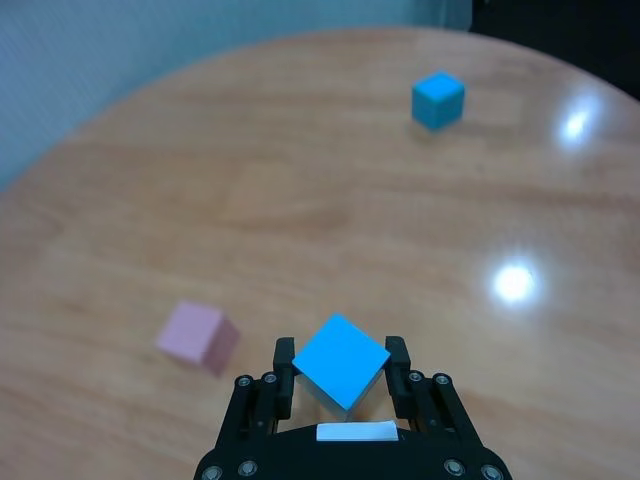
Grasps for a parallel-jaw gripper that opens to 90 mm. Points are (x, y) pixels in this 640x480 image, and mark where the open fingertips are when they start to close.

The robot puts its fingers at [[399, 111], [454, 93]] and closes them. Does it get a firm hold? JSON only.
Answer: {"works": true}

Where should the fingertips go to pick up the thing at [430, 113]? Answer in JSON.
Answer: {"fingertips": [[408, 94], [469, 130]]}

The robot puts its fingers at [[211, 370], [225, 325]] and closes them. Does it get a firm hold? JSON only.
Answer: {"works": false, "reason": "finger_hits_object"}

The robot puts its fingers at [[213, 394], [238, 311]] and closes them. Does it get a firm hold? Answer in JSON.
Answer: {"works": true}

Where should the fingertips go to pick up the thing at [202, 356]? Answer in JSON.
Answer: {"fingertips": [[197, 293], [213, 413]]}

